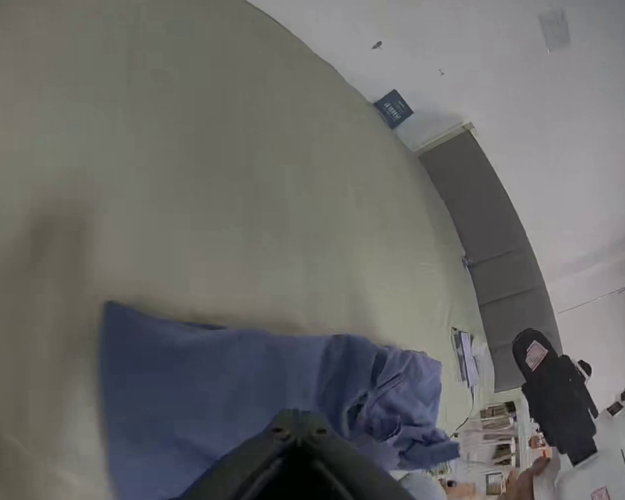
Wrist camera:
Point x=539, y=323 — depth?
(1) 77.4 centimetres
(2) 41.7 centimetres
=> 1
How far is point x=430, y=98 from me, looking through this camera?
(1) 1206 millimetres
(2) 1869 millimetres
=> 1
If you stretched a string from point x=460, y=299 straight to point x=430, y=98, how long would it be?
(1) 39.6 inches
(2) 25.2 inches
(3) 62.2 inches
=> 1
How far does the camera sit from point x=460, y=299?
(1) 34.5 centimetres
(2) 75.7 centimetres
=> 2
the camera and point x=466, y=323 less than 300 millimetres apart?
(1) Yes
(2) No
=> 2
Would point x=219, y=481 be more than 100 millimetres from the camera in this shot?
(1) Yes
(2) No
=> 2
